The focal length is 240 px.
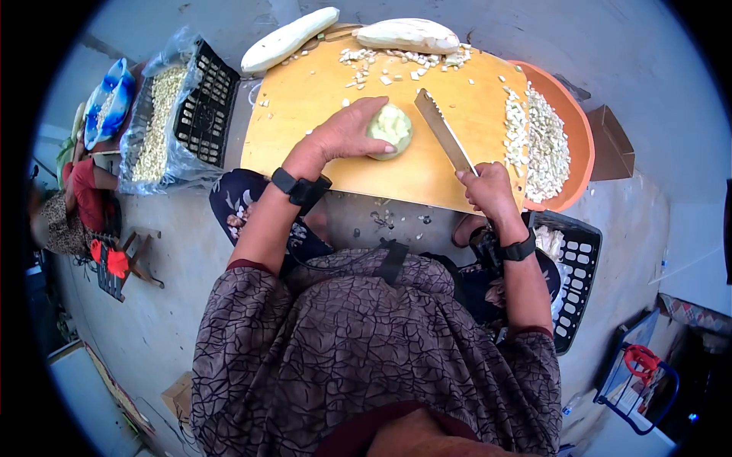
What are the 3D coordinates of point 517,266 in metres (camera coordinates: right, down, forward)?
(0.187, 0.048, 0.292)

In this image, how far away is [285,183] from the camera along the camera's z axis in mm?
269

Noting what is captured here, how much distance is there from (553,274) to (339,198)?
61.6cm

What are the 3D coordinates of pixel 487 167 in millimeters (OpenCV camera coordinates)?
(152, -97, 315)

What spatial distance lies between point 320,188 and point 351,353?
0.236 meters

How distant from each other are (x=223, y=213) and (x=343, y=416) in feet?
1.126

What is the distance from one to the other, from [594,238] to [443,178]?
0.654 metres

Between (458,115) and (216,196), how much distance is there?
1.533 feet

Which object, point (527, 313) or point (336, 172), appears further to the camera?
point (336, 172)

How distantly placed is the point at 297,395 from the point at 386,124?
362mm

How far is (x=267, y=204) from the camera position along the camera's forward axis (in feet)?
0.892

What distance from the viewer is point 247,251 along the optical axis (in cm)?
25.9

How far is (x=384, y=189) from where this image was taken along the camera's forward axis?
16.84 inches

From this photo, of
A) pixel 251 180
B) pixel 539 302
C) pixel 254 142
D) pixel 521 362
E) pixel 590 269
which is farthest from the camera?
pixel 590 269

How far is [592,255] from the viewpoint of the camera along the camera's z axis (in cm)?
56.9

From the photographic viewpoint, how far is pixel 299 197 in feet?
0.944

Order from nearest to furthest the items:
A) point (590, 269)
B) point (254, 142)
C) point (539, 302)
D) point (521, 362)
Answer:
point (521, 362) → point (539, 302) → point (254, 142) → point (590, 269)

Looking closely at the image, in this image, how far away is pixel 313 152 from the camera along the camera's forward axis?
27.5 centimetres

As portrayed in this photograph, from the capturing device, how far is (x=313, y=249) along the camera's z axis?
411mm

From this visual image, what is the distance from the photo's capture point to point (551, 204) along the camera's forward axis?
601mm

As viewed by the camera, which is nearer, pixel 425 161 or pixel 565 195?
pixel 425 161

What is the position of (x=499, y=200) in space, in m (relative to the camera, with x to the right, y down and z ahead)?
(0.153, -0.043, 0.286)

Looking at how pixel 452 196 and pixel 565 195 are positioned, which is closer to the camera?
pixel 452 196
